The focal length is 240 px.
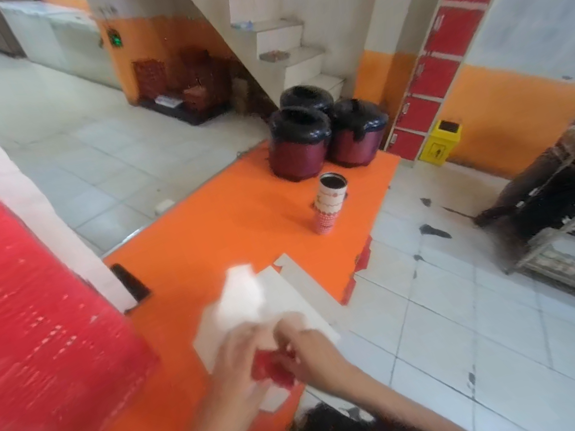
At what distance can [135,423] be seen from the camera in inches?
18.45

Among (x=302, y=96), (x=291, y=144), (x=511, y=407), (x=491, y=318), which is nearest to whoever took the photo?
(x=291, y=144)

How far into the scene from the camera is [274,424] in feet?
1.60

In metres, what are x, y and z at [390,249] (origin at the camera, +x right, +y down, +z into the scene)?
(0.732, 0.244, 1.734)

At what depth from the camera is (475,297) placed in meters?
1.62

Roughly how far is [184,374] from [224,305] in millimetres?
273

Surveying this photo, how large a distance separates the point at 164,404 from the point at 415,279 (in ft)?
5.33

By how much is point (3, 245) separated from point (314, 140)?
3.030ft

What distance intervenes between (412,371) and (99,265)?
153.0 cm

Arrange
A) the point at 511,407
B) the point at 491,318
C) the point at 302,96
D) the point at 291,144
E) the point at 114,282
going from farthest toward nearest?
the point at 491,318, the point at 511,407, the point at 302,96, the point at 291,144, the point at 114,282

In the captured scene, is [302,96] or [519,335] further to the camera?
[519,335]

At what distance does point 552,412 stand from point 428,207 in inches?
56.79

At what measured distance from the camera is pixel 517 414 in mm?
1293

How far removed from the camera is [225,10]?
219.7 centimetres

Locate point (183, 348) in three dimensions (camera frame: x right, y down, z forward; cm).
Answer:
(-29.2, 37.3, 68.6)

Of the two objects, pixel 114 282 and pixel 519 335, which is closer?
pixel 114 282

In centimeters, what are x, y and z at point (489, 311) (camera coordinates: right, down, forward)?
(128.2, 61.1, 155.1)

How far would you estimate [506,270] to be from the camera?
1799 mm

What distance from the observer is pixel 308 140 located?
101.3cm

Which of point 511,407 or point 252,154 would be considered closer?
point 252,154

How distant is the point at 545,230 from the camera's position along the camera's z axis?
1530mm

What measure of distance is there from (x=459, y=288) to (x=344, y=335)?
88.5 cm

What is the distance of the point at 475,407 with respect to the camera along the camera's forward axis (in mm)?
1188
